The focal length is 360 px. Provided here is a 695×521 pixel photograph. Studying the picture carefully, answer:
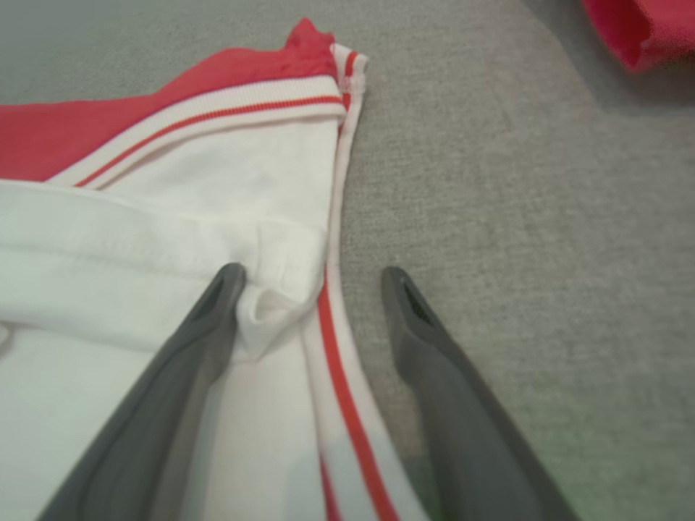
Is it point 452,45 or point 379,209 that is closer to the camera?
point 379,209

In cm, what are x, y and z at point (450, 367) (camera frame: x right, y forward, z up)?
(2.0, 7.3, -2.1)

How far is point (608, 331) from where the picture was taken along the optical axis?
83 millimetres

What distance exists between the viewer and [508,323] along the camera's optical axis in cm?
8.6

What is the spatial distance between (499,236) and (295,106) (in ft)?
0.246

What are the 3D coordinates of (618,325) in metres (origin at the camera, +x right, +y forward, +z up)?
(0.061, 0.084, -0.015)

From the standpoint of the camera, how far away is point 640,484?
7.0 centimetres

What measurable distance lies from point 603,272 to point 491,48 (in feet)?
0.313

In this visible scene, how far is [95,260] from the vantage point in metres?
0.098

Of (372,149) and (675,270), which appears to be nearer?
(675,270)

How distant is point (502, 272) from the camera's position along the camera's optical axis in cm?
9.2

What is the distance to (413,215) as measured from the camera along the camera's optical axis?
10.2 cm

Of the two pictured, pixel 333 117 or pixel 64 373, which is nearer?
pixel 64 373

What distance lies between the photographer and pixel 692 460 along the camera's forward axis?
0.233ft

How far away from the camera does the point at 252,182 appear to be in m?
0.111

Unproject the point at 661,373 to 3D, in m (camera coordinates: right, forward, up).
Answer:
(0.066, 0.078, -0.024)

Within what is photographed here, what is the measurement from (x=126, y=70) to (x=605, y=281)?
0.723 ft

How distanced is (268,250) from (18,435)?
8.6cm

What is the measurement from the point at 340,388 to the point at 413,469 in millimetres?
22

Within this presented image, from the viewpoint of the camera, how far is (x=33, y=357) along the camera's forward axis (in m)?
0.096

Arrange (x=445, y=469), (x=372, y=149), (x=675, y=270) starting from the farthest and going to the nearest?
1. (x=372, y=149)
2. (x=675, y=270)
3. (x=445, y=469)

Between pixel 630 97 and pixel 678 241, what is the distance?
5.3 centimetres

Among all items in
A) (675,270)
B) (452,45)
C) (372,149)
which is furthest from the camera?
(452,45)
